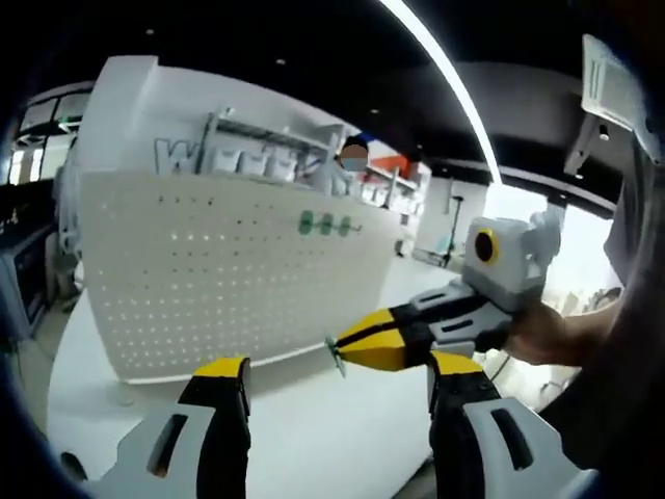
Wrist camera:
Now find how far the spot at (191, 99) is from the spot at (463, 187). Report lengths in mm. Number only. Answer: 5900
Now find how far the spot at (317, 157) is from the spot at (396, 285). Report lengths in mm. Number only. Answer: 2588
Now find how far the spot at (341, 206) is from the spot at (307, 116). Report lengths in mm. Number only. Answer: 3050
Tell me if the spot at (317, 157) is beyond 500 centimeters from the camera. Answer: No.
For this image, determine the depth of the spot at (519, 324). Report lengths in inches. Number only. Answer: 4.9
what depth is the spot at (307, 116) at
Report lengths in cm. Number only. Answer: 278.6
